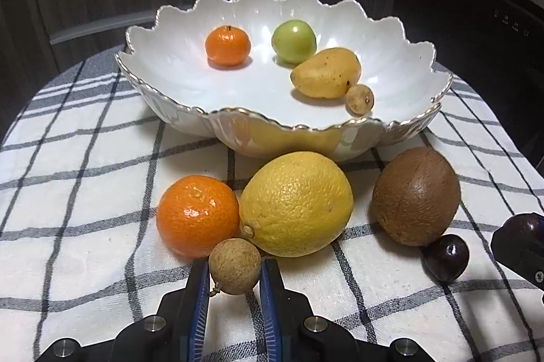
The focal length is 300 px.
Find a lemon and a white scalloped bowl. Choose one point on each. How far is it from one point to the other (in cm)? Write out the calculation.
Lemon: pixel (298, 200), depth ≈ 13.5 cm
White scalloped bowl: pixel (260, 123), depth ≈ 14.6 cm
Gap in the image plane ≈ 4.1 cm
Depth gap = 14.6 - 13.5 = 1.1 cm
Distance = sqrt(gap in the image plane^2 + depth gap^2) = sqrt(4.1^2 + 1.1^2) = 4.2 cm
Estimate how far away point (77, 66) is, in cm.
35.0
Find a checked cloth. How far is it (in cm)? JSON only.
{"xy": [62, 253], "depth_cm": 16.7}
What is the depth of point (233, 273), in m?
0.111
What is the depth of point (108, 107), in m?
0.272
